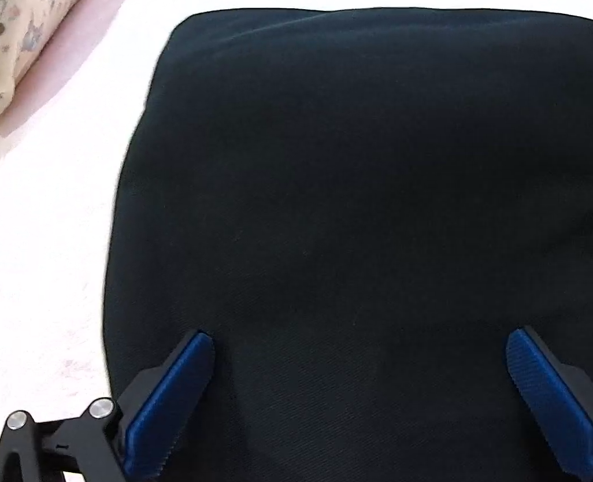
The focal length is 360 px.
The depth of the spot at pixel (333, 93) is 12.5 centimeters.
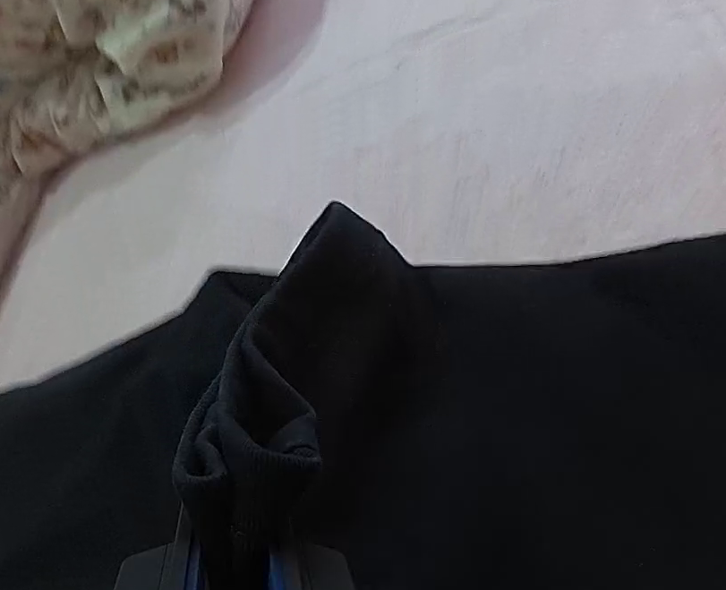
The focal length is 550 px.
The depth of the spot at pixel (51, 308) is 45.3 centimeters.
